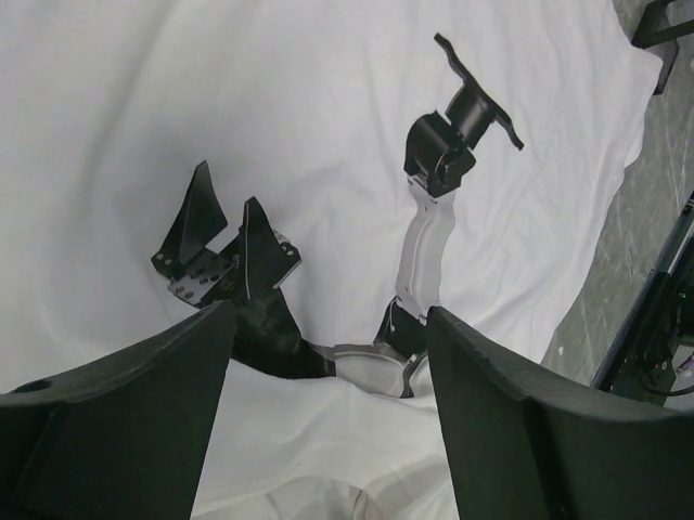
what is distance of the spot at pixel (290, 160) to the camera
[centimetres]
24.0 centimeters

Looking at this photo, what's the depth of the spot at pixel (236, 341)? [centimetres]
23.1 centimeters

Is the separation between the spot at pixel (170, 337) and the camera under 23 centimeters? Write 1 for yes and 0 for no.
1

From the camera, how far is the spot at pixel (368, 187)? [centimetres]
26.9 centimeters

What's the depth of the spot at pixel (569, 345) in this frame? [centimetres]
41.1 centimeters

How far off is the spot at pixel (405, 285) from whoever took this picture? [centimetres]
29.1 centimeters

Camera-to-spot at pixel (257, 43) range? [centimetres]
22.5 centimeters

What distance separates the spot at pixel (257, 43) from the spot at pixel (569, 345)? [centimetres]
38.0 centimeters

